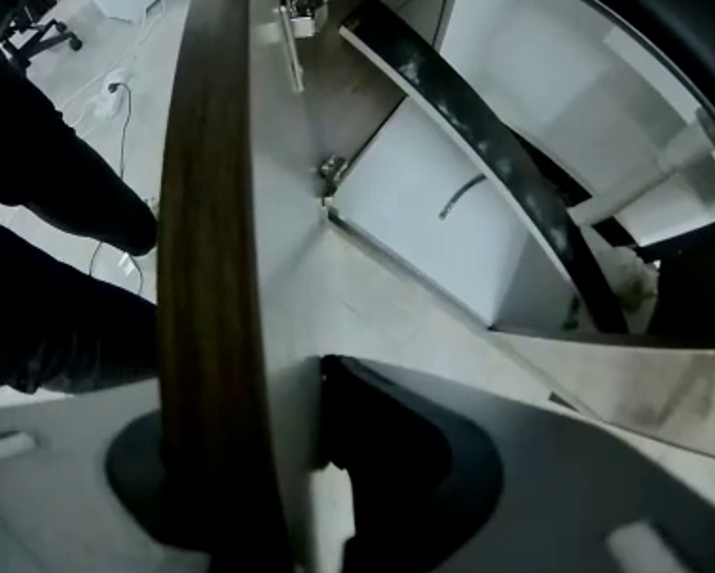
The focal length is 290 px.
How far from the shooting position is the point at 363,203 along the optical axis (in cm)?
49.6

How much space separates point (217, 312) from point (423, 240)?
1.557ft

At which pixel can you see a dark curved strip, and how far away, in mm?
[476,143], 256 mm

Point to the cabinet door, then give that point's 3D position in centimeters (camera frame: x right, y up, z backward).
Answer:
(209,300), at (-3.3, -0.4, -6.0)

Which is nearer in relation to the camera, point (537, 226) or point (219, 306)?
point (219, 306)

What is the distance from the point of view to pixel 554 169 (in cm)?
62.4

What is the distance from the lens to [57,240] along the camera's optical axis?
62.8 centimetres

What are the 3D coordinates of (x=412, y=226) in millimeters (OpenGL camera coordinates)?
(99, 103, -502)

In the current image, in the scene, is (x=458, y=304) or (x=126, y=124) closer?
(x=458, y=304)

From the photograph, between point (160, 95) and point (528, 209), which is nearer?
point (528, 209)

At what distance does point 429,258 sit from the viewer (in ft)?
1.651

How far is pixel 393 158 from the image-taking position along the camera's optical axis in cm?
51.0

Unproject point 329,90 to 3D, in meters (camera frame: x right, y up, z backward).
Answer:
(-0.026, 0.208, -0.259)

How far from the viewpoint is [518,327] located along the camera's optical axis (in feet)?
1.618

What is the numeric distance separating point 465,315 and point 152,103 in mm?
1117

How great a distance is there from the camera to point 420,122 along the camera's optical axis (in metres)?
0.521

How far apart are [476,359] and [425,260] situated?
371 mm

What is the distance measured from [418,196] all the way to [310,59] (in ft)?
1.139

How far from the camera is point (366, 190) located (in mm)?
499
